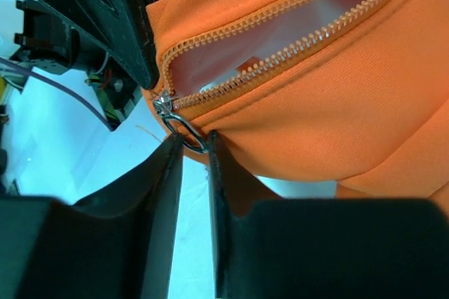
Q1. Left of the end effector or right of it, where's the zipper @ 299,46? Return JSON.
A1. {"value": "right"}

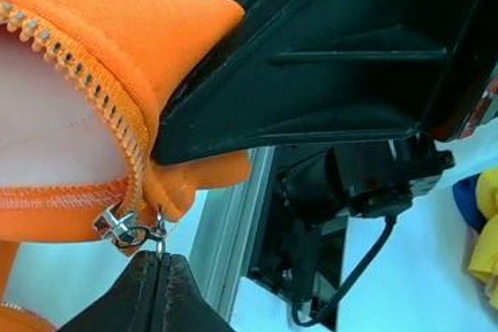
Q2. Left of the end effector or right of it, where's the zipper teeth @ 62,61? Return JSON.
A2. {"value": "left"}

